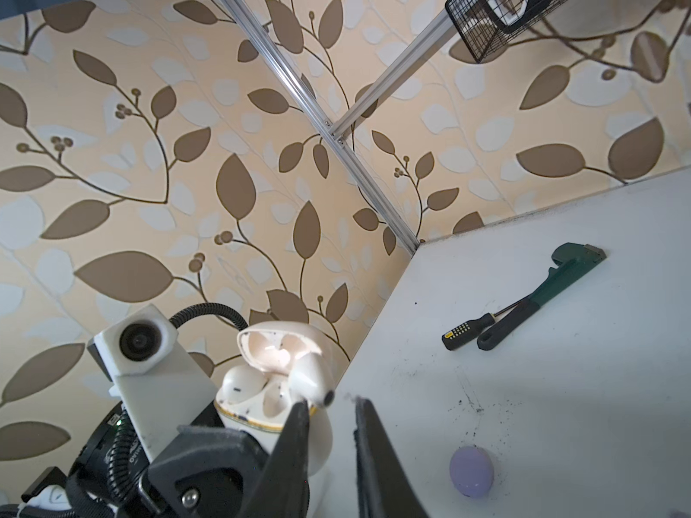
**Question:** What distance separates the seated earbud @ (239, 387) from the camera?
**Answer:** 12.1 cm

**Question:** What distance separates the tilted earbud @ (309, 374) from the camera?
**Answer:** 10.7 cm

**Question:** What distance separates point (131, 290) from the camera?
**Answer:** 54.5 cm

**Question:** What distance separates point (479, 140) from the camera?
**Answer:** 65.8 cm

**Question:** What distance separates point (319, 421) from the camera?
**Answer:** 11.0 cm

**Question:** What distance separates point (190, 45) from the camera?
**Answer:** 68.4 cm

